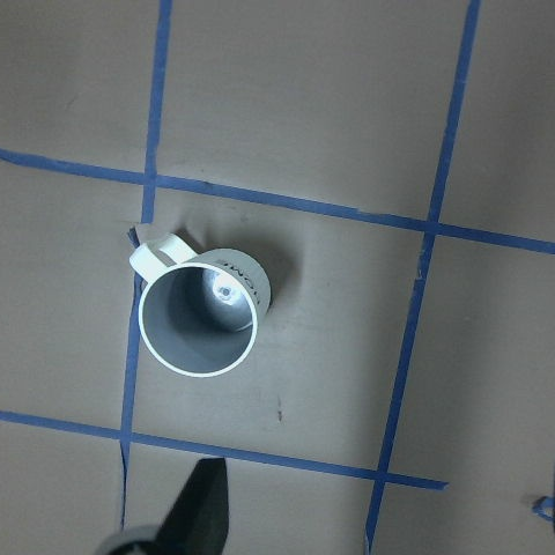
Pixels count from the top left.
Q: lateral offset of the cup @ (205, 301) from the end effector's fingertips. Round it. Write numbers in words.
Fourteen centimetres left.

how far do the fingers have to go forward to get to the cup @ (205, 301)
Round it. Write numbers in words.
Thirty-one centimetres.

